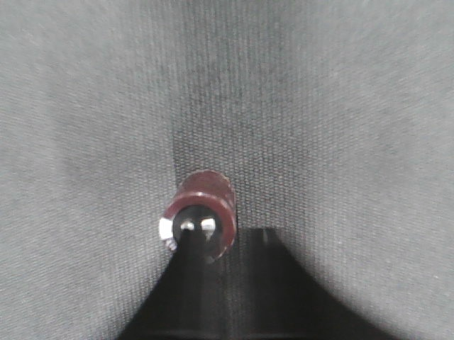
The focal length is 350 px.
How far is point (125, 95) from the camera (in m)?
0.163
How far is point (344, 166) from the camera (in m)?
0.164
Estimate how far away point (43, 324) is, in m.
0.187
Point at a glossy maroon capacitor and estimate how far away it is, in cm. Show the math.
Pixel: (202, 205)
Edge pixels: (169, 205), (235, 219)
Size in the image = √((235 - 169)² + (219 - 205)²) = 67 px
Actual size ≈ 2.1 cm
Depth = focal length × actual size / size in the image = 350 × 2.1 / 67 = 11.0 cm
